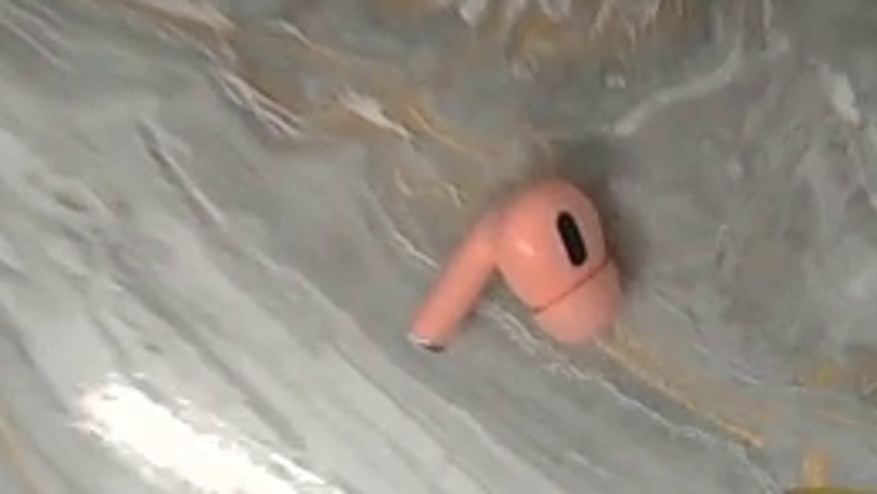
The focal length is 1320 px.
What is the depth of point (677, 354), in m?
0.18
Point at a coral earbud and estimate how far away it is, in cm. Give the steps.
Location: (546, 240)
Opposite edges: (450, 266), (614, 262)
Span in pixels = √((614 − 450)² + (266 − 262)²) = 164 px
True span ≈ 2.3 cm
Distance = focal length × true span ÷ span in pixels = 1320 × 2.3 ÷ 164 = 18.5 cm
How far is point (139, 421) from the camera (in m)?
0.21
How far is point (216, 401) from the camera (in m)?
0.20
